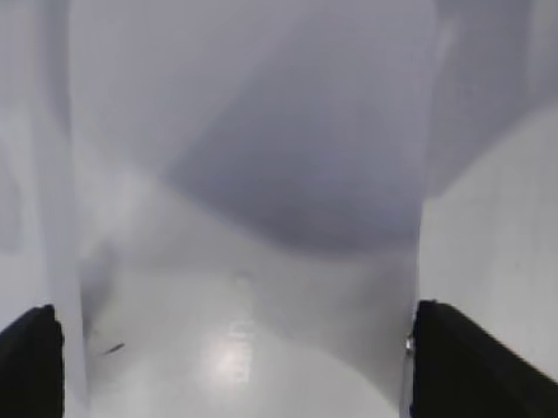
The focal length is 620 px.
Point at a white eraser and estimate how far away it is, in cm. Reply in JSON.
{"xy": [252, 249], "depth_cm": 11.1}
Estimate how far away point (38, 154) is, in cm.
14.8
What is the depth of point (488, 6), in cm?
13.8
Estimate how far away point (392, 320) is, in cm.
11.3
